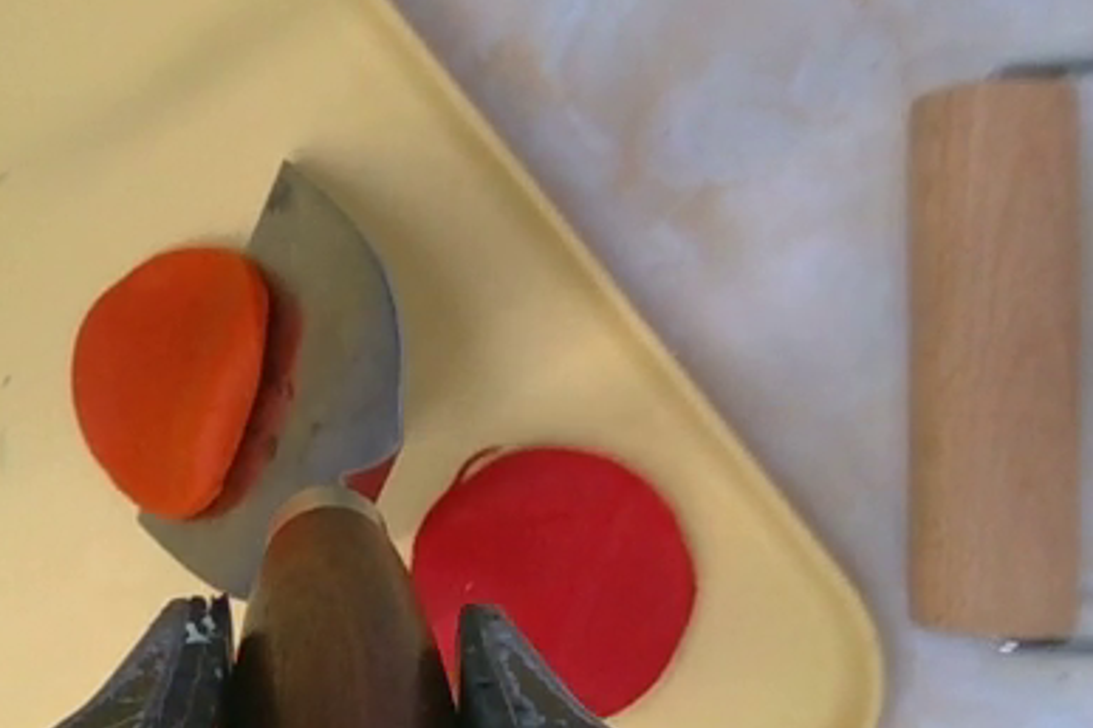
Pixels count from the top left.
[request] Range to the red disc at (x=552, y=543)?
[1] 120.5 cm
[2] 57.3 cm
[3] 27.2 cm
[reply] [3] 27.2 cm
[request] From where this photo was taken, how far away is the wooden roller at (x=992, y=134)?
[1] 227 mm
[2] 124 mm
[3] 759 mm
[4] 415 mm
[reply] [1] 227 mm
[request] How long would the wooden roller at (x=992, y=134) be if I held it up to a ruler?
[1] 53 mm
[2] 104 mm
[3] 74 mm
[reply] [2] 104 mm
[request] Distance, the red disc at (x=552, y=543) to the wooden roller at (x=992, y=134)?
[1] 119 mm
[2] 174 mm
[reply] [1] 119 mm
